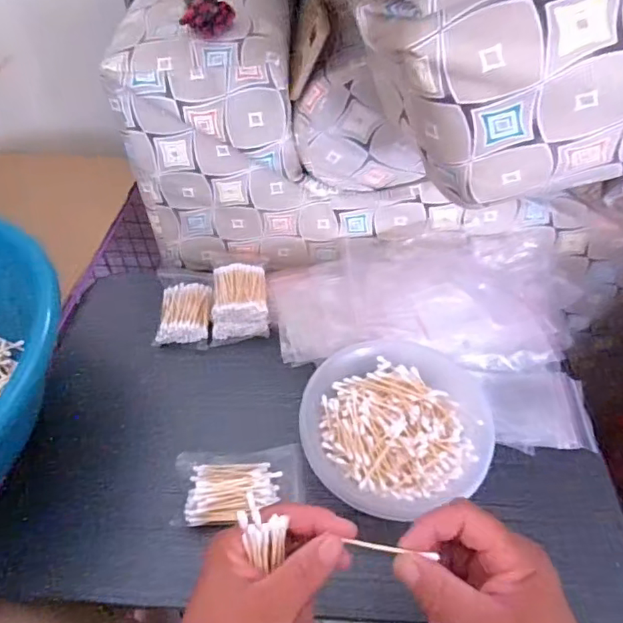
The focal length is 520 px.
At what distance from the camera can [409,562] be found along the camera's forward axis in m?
0.319

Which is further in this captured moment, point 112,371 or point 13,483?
point 112,371

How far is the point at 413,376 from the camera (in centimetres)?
52.1

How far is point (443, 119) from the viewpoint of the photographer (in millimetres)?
371

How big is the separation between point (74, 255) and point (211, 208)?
548 mm

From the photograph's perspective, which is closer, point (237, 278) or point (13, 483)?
point (13, 483)

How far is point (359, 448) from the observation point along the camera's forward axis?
18.37 inches

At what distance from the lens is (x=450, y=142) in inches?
15.27

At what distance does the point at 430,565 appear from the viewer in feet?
1.032

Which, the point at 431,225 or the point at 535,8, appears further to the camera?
the point at 431,225

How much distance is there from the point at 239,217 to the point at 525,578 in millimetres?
459

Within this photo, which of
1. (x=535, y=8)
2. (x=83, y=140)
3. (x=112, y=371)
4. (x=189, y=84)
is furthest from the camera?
(x=83, y=140)

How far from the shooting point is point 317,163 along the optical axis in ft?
1.849

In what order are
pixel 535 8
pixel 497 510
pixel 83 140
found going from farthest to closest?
pixel 83 140 → pixel 497 510 → pixel 535 8

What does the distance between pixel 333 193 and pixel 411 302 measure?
153 mm

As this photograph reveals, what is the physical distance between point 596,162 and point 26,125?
87.5cm

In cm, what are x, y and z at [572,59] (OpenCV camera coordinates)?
(16.4, -15.9, 32.8)

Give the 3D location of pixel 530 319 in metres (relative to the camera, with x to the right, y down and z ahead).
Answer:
(0.243, 0.008, 0.594)

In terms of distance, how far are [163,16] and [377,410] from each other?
1.495 ft

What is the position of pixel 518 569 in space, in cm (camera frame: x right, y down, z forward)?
(11.5, 14.3, 30.5)

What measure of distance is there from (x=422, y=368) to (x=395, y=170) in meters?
0.217

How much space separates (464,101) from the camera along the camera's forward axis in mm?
352

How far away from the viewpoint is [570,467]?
51.7 cm
